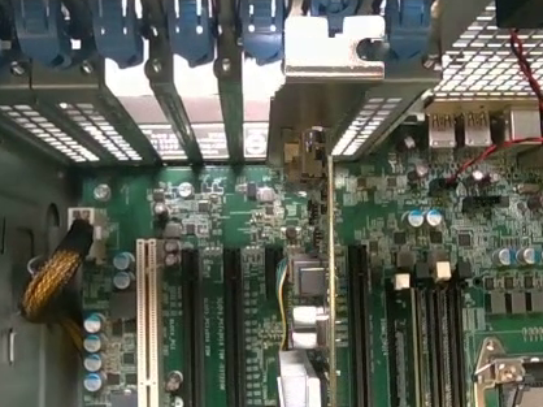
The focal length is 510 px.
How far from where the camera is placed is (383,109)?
0.183 metres

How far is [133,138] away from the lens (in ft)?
0.694

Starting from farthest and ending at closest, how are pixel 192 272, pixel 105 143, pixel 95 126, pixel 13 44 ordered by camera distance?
pixel 192 272
pixel 105 143
pixel 95 126
pixel 13 44

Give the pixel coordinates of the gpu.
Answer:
(329, 303)

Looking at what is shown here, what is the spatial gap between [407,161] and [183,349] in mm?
146

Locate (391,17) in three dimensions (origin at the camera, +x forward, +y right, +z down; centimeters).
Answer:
(14.5, 3.3, -5.1)

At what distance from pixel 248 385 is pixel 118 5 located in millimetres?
180

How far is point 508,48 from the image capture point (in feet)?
0.601

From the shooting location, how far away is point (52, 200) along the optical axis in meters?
0.236

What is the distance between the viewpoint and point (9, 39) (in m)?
0.147

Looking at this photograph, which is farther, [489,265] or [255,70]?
[489,265]

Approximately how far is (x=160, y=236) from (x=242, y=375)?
0.079 meters

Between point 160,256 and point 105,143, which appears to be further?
point 160,256

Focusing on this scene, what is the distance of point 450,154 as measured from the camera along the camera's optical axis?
0.264 meters

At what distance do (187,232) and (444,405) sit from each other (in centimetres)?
15.3

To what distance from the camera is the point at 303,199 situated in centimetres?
25.9

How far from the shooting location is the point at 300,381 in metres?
0.123

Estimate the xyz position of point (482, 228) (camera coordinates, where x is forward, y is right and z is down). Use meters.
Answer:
(0.262, 0.108, 0.013)
